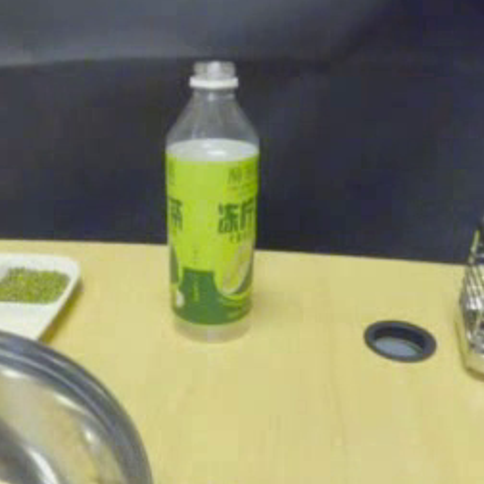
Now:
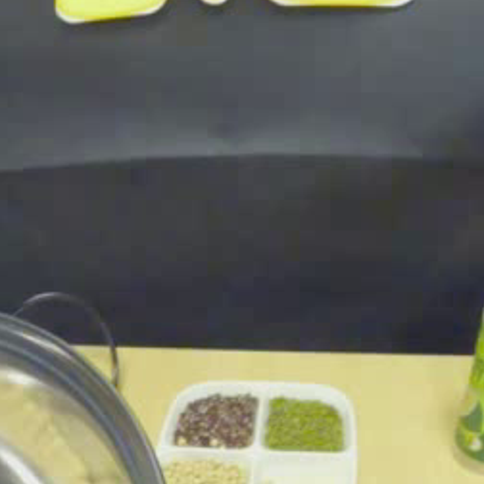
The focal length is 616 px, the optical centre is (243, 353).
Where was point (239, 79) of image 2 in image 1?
[48, 0]
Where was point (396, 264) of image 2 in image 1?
hidden
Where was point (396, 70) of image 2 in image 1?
out of view
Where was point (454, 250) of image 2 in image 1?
hidden
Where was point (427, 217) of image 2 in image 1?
hidden
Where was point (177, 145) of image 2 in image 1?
out of view
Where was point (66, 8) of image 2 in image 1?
out of view
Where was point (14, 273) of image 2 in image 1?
out of view
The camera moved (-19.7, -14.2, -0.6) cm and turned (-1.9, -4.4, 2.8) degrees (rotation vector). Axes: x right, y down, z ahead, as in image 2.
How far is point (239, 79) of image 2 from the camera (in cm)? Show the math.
Same point in image 1: (48, 0)
Lens distortion: too large to triangulate
Estimated depth ≈ 56.4 cm
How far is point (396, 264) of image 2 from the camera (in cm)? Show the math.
Same point in image 1: hidden, so can't triangulate
Estimated depth ≈ 66.1 cm
